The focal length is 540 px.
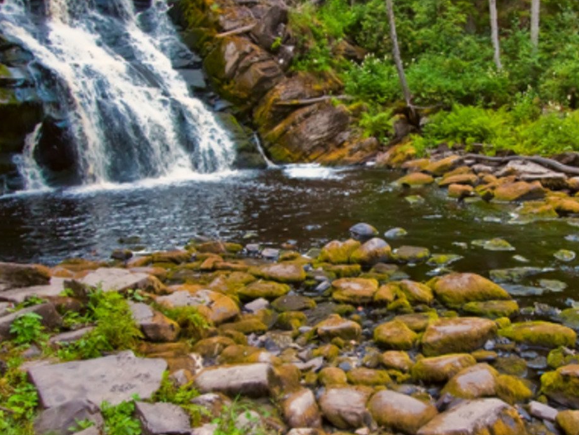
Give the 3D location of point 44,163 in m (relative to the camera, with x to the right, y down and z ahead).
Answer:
(-5.91, -1.33, 14.60)

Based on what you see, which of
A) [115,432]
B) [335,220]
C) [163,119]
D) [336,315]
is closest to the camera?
[115,432]

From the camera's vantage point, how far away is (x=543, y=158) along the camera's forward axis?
12.1 metres

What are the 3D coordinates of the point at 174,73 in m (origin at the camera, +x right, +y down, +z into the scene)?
(-3.56, -4.64, 18.31)

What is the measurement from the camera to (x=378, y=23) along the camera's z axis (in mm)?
21664

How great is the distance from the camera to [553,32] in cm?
2049

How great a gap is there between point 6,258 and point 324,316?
5559mm

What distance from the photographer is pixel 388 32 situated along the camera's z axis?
21.6 m

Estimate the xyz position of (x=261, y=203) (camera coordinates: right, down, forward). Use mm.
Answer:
(-510, -292, 11823)

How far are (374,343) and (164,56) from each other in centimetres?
1586

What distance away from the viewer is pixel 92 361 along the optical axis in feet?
13.6

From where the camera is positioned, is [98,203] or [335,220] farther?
[98,203]

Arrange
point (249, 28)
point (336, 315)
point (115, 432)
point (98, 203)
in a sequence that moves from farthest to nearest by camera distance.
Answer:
point (249, 28) → point (98, 203) → point (336, 315) → point (115, 432)

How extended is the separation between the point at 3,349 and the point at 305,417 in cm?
235

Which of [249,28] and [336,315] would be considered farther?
[249,28]

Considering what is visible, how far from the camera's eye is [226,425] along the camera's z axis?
3.33 m

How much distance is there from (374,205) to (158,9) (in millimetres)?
13034

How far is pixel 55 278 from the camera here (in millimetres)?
6226

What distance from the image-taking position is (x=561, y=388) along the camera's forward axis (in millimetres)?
3736

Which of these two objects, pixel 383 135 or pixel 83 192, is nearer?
pixel 83 192

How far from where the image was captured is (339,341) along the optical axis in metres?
4.89

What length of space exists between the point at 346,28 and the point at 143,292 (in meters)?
19.0

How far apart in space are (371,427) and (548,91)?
49.5 ft
